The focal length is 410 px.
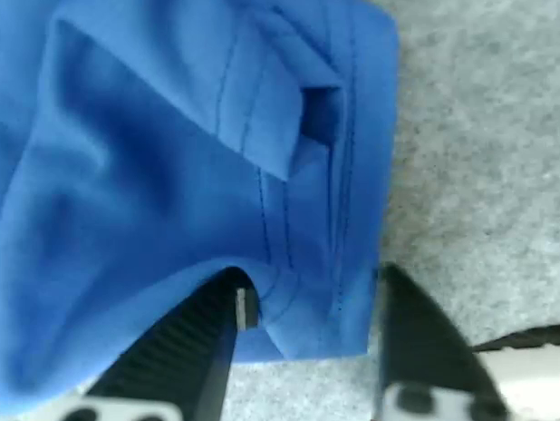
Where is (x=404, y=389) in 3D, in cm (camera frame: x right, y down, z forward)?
(2.4, 3.4, 7.9)

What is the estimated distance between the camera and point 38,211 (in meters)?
0.105

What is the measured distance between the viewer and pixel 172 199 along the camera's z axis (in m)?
0.111

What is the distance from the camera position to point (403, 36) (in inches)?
4.01

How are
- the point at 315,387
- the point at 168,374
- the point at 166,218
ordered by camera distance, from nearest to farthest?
the point at 168,374, the point at 166,218, the point at 315,387

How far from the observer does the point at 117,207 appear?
0.108 meters

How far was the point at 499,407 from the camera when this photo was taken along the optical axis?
7.7 cm

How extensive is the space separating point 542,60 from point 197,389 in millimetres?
116

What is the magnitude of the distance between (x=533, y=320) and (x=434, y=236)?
2.16 inches

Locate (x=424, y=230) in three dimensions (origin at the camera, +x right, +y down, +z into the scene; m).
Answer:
(0.045, 0.006, 0.128)

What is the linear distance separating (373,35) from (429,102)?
2.6cm

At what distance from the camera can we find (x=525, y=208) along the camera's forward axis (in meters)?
0.126

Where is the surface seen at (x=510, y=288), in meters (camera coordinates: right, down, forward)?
(0.078, 0.026, 0.139)

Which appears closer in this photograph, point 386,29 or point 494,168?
point 386,29

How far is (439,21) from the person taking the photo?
0.101m

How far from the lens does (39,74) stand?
0.329ft

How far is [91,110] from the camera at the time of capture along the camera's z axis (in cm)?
10.2

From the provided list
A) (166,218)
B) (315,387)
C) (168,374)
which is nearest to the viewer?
(168,374)

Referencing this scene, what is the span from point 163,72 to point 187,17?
1.2 centimetres

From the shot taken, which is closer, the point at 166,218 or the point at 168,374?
the point at 168,374

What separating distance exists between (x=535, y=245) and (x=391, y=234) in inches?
1.91

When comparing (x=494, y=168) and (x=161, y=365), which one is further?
(x=494, y=168)

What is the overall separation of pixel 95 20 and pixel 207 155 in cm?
3.9
